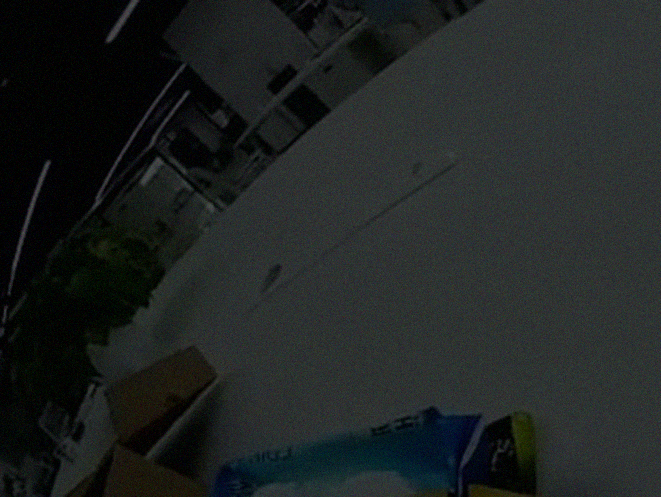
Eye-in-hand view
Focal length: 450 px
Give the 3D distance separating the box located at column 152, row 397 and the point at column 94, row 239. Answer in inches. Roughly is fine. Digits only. 20
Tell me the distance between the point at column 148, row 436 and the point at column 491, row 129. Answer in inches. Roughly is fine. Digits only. 16
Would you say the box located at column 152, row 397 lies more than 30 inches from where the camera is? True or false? false
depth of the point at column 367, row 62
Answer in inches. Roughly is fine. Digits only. 118
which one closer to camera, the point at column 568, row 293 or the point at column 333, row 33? point at column 568, row 293
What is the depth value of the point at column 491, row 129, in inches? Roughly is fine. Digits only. 14
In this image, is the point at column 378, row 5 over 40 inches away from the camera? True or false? true
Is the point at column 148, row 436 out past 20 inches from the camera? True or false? false
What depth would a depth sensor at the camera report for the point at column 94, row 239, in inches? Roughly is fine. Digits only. 29
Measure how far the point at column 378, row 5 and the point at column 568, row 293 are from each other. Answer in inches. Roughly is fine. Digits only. 102
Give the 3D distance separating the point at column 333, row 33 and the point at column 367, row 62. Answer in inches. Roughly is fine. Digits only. 97
